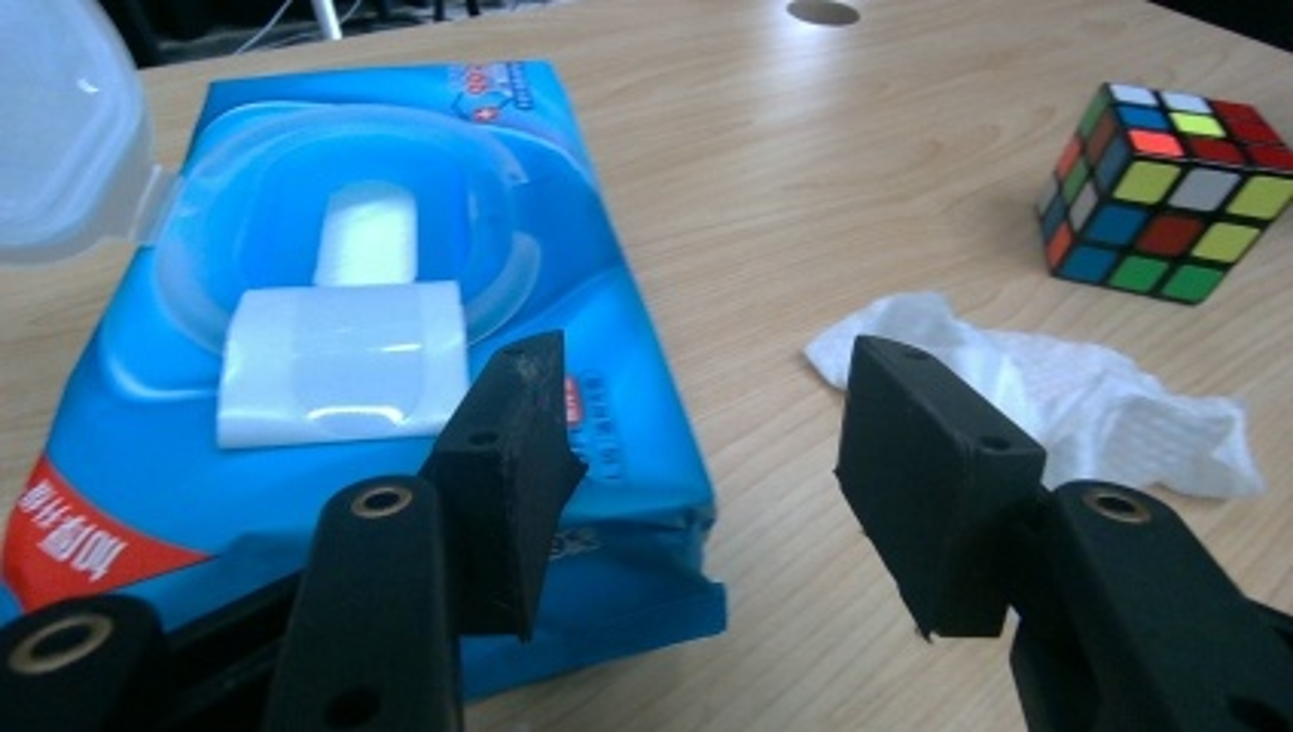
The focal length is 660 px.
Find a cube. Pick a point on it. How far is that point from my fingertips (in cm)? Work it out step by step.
Where the fingertips would meet: pixel (706, 404), depth ≈ 11.2 cm
Cube: pixel (1169, 187), depth ≈ 22.7 cm
Forward = object depth − fingertip depth = 22.7 − 11.2 = 11.5 cm
Right of the fingertips ≈ 17.2 cm
Down from the fingertips ≈ -6.8 cm
Distance = √(forward² + right² + down²) = √(11.5² + 17.2² + (-6.8)²) = 21.8 cm
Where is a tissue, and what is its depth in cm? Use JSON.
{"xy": [1123, 434], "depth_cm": 20.2}
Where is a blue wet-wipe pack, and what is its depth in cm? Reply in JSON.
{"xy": [163, 516], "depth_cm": 11.1}
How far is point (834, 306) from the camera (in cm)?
24.6
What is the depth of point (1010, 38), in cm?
43.2
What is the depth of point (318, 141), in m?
0.180
